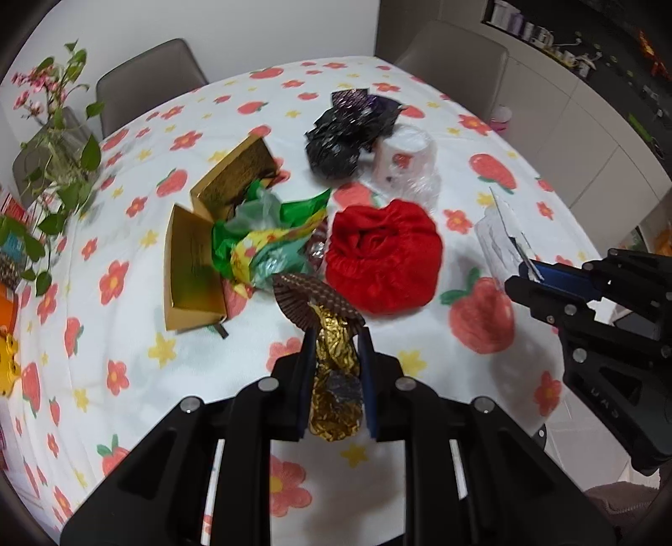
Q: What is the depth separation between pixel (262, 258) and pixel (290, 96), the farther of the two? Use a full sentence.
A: The front-to-back separation from pixel (262, 258) back to pixel (290, 96) is 208 mm.
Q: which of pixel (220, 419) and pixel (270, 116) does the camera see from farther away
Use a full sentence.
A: Depth comparison of pixel (220, 419) and pixel (270, 116): the farther is pixel (270, 116).
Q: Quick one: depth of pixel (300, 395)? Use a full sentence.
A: The z-distance from the camera to pixel (300, 395) is 74 mm.
